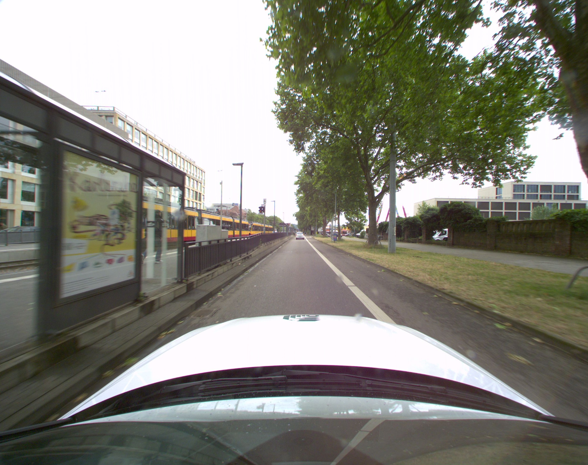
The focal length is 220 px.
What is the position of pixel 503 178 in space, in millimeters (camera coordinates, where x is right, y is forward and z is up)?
(16739, 17901, 4250)

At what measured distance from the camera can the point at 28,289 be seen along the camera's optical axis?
4.23 meters

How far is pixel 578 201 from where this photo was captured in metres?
76.3

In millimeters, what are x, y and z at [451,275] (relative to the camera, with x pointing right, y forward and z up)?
(5068, 7255, -1438)

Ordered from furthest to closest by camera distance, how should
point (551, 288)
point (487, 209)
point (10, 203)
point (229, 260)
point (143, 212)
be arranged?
1. point (487, 209)
2. point (10, 203)
3. point (229, 260)
4. point (551, 288)
5. point (143, 212)

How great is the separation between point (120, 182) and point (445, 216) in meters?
26.8

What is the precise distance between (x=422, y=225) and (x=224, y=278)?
27262 mm

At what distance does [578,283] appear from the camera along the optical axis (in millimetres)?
4970

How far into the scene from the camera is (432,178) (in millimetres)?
21206

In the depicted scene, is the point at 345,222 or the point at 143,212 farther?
the point at 345,222

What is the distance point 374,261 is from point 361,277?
131 inches

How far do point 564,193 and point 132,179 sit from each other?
123298 mm

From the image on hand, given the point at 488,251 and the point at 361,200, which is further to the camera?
the point at 361,200

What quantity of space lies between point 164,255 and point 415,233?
108 ft

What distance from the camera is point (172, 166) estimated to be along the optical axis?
15.2ft

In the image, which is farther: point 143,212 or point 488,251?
point 488,251

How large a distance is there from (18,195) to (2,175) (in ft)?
8.39

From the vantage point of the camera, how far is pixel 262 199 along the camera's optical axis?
1911 centimetres

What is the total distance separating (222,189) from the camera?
7.98m

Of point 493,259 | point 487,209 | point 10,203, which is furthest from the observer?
point 487,209

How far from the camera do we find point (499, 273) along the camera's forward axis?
7.56 m

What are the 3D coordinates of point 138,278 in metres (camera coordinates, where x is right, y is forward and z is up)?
(-2.70, 3.72, -0.79)

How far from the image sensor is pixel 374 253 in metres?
14.7
